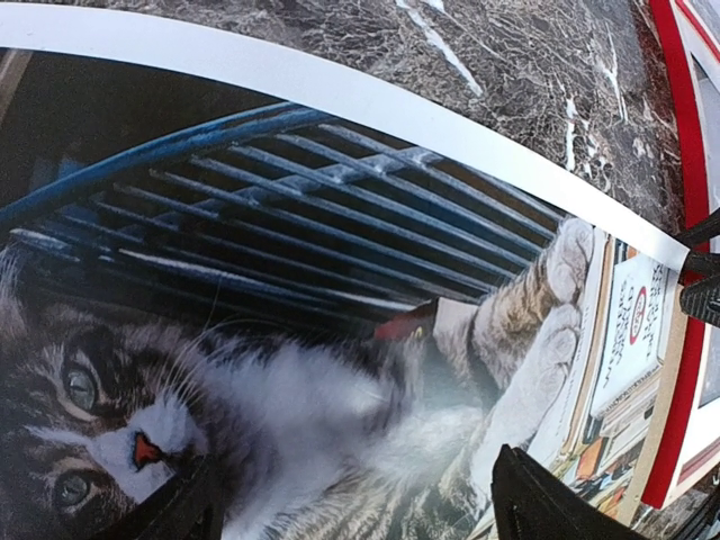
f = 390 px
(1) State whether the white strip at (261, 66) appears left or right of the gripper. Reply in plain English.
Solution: With the gripper as reference, the white strip at (261, 66) sits to the left.
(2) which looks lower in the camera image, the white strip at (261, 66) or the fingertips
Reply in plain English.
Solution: In the camera image, the fingertips appear lower than the white strip at (261, 66).
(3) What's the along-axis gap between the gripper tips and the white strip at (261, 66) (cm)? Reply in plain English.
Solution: Along where the gripper points, the separation between its tips and the white strip at (261, 66) is 4.9 cm.
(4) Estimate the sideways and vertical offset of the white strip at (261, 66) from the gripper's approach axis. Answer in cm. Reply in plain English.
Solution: To center the white strip at (261, 66) on the tool axis, the gripper moves 2.8 cm to the left and 10.0 cm up.
